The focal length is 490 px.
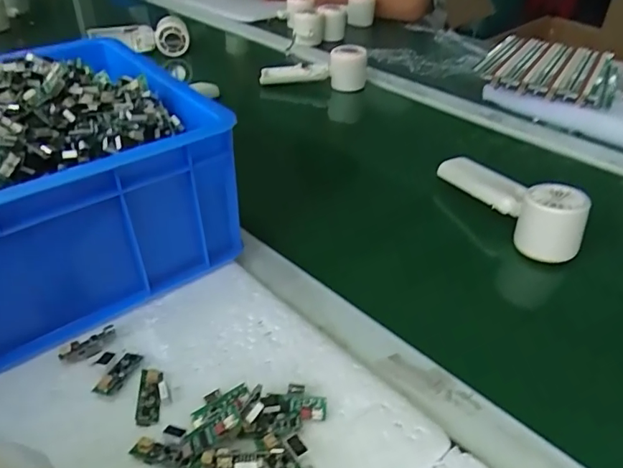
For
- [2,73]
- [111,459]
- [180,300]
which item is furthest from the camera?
[180,300]

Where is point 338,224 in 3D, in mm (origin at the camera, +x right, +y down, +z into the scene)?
(51, -18, 927)

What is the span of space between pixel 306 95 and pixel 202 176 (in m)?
0.454

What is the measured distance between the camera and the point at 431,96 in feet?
2.447

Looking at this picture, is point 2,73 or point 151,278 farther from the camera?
point 151,278

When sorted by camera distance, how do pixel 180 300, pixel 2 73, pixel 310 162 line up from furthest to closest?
1. pixel 310 162
2. pixel 180 300
3. pixel 2 73

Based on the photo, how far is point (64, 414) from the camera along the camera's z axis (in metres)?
0.304

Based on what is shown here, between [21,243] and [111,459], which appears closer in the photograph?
[111,459]

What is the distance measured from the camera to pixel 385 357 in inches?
14.32

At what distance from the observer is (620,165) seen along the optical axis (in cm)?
58.3

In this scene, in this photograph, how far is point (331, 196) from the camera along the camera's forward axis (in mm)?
904

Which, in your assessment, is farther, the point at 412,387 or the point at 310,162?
the point at 310,162

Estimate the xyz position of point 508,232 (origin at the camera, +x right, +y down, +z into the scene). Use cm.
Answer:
(19.7, -0.2, 48.9)

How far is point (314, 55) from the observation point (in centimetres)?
94.3

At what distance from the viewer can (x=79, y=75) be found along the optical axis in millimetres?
380

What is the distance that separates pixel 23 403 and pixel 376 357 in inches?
9.35

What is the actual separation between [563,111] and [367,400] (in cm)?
53.6

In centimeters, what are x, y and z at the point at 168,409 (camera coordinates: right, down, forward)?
(-9.1, 11.2, 31.2)

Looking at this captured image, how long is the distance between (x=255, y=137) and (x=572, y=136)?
48.6 centimetres

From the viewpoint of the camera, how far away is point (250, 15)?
999 mm

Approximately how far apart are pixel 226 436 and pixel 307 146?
0.620 meters

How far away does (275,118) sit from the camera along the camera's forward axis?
81.0 cm

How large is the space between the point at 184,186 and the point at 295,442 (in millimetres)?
190
